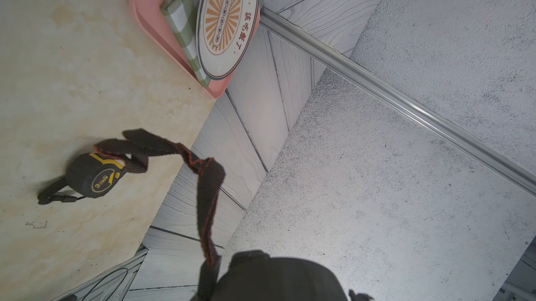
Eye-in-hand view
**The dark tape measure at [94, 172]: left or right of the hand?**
Left, as far as I can tell.

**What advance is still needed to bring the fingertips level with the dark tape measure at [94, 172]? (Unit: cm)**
About 19.1 centimeters.

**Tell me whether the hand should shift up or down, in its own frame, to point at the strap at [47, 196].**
In gripper coordinates, the vertical direction toward the strap at [47, 196] is down.

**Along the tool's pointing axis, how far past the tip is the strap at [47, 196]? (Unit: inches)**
6.5 inches ahead.

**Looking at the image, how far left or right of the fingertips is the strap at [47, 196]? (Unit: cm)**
That's 28.8 centimeters to the left.

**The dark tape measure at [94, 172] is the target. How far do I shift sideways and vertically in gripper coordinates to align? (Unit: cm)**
Go 24.0 centimeters to the left and 2.7 centimeters down.

